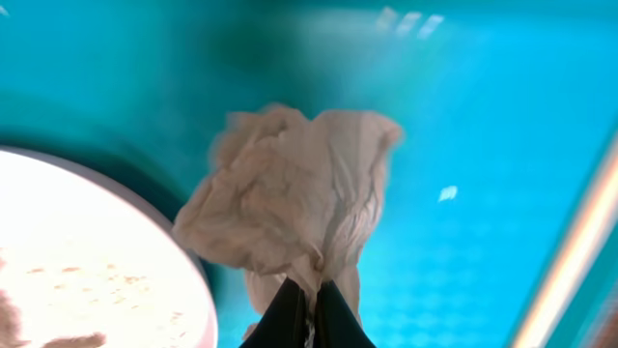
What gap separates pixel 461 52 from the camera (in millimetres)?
137

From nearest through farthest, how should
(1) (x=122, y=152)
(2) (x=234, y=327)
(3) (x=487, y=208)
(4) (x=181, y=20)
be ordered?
(4) (x=181, y=20) < (1) (x=122, y=152) < (3) (x=487, y=208) < (2) (x=234, y=327)

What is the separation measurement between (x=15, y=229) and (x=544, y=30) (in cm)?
26.1

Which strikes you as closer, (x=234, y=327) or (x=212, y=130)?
(x=212, y=130)

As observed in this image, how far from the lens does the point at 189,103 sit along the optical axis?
13.9 centimetres

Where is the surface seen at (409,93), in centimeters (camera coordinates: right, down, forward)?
(4.6, -3.7, 14.3)

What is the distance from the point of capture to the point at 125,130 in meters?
0.142

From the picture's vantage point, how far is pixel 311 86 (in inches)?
5.48

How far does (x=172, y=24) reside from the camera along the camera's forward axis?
12.6 centimetres

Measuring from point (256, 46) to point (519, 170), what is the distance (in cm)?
14.5

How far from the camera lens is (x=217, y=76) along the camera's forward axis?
0.135 m

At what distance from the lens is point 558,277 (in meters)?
0.189

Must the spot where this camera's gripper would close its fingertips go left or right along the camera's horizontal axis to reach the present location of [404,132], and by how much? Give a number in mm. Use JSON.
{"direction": "right", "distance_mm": 46}

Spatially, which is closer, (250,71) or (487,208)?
(250,71)

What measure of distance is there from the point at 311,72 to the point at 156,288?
0.141 m

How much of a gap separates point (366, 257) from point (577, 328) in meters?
0.146

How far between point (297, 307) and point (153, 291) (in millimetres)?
136

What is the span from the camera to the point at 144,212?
0.450 ft

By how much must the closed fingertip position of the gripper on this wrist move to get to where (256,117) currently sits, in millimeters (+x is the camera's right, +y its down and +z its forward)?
(-23, -59, 45)

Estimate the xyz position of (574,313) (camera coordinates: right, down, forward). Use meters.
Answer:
(0.166, 0.087, 0.195)

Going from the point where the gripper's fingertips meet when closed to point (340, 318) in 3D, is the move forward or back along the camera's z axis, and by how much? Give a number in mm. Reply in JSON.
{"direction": "back", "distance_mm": 31}

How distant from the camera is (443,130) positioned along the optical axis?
15.1 centimetres

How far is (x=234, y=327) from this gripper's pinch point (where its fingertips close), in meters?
0.124

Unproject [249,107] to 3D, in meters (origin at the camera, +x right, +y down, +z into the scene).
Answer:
(-0.027, -0.030, 0.141)

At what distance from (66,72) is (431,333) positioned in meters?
0.247

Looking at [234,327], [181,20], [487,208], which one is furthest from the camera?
[234,327]

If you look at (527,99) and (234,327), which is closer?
(527,99)
